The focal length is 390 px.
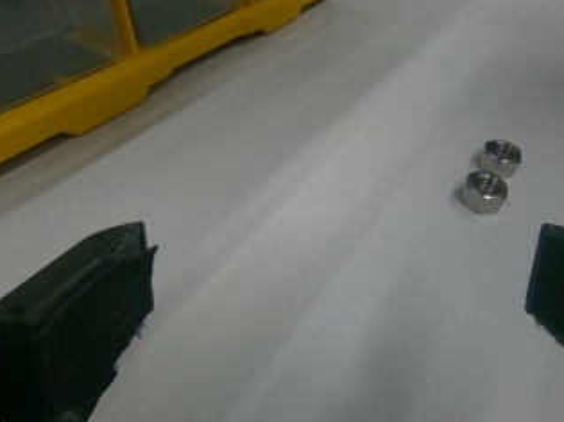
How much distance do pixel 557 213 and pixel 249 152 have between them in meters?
0.180

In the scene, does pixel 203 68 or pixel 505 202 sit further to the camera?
pixel 203 68

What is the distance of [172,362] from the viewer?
15.3 cm

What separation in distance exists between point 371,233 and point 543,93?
212 millimetres

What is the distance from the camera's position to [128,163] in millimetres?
229

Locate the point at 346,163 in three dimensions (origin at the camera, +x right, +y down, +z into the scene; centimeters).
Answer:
(3.9, -2.8, 23.2)

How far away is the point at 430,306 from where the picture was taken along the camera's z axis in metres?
0.169

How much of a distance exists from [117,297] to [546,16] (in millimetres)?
497

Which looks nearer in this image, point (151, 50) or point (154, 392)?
point (154, 392)

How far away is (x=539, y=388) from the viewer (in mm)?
145

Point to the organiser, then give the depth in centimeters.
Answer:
(59, 104), 22.5 centimeters

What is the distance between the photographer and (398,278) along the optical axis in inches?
7.04

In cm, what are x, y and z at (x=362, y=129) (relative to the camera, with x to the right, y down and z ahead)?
(5.4, -5.4, 25.5)

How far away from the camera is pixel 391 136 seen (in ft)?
0.820

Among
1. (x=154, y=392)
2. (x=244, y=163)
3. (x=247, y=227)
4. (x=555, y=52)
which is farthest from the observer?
(x=555, y=52)

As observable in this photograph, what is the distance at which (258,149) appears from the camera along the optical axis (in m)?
0.239

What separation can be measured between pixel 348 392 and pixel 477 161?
0.542 ft

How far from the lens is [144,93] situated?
0.879ft
